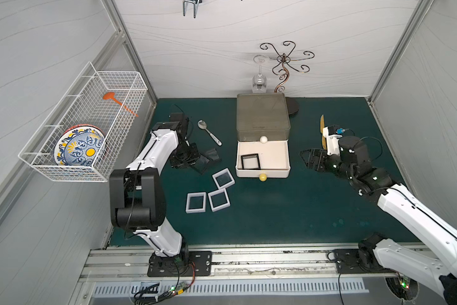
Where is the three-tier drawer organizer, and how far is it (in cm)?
(263, 128), 85.3 cm
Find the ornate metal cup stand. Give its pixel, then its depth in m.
(280, 69), 0.869 m
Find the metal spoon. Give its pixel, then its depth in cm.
(201, 124), 110.9 cm
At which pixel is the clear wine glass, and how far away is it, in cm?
(259, 81), 97.1 cm
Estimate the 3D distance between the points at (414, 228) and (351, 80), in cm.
84.1
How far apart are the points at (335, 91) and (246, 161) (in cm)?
65.8
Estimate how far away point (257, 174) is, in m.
0.854
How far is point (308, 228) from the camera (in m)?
0.826
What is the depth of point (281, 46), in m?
1.003
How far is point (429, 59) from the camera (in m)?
0.885
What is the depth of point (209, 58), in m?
1.069
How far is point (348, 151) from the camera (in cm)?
59.1
